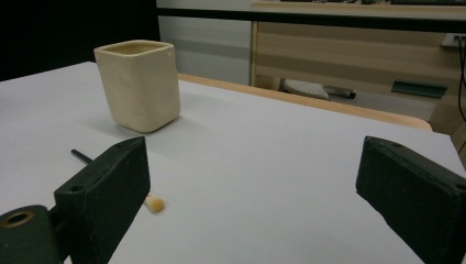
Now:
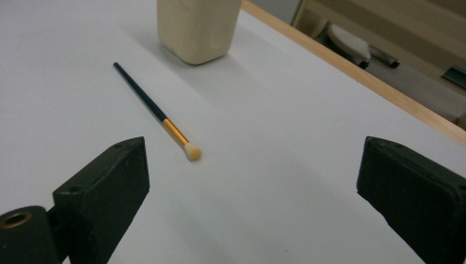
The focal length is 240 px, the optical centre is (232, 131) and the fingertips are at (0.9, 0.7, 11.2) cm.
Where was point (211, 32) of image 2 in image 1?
[156, 99]
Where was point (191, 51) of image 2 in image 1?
[142, 120]
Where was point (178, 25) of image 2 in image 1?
[125, 101]
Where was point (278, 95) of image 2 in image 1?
[235, 134]
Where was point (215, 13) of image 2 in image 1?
[154, 82]
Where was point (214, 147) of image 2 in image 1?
[178, 194]
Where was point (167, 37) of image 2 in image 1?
[120, 116]
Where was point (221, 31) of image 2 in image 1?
[165, 96]
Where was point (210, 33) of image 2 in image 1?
[155, 100]
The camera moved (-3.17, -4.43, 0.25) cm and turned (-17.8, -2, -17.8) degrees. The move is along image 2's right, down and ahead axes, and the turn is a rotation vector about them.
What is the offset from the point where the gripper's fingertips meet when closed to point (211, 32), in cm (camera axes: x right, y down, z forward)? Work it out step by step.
Same point in image 1: (156, 99)
Lens distortion: small
Without the rotation = (156, 99) rotated by (17.8, 2, 17.8) degrees = (184, -5)
Shift in y = -5 − 32 = -37 px
Pixels from centre = -5 − 131 = -136 px
Depth = (focal length × move down − pixels from centre × move ahead) / shift = (240 × (-4.43) − (-136) × 0.25) / (-37) = (-1063.2 − (-34)) / (-37) = -1029.2 / (-37) = 27.8 cm
Right of the camera = (x − centre x) × depth / focal length = (211 − 232) × 27.8 / 240 = -2.4 cm
Down from the camera = (y − centre y) × depth / focal length = (32 − 131) × 27.8 / 240 = -11.5 cm
From the fingertips = (right, down, depth) − fingertips = (-2.4, -11.5, 27.8) − (0.9, 0.7, 11.2) = (-3.3, -12.2, 16.6) cm
Would the fingertips close on that exact spot? no
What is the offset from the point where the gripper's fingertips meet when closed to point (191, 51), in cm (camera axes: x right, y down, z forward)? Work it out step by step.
Same point in image 1: (142, 120)
Lens distortion: small
Without the rotation = (142, 120) rotated by (17.8, 2, 17.8) degrees = (165, 15)
Shift in y = 15 − 51 = -36 px
Pixels from centre = 15 − 131 = -116 px
Depth = (focal length × move down − pixels from centre × move ahead) / shift = (240 × (-4.43) − (-116) × 0.25) / (-36) = (-1063.2 − (-29)) / (-36) = -1034.2 / (-36) = 28.7 cm
Right of the camera = (x − centre x) × depth / focal length = (191 − 232) × 28.7 / 240 = -4.9 cm
Down from the camera = (y − centre y) × depth / focal length = (51 − 131) × 28.7 / 240 = -9.6 cm
From the fingertips = (right, down, depth) − fingertips = (-4.9, -9.6, 28.7) − (0.9, 0.7, 11.2) = (-5.8, -10.3, 17.5) cm
Would the fingertips close on that exact spot? no
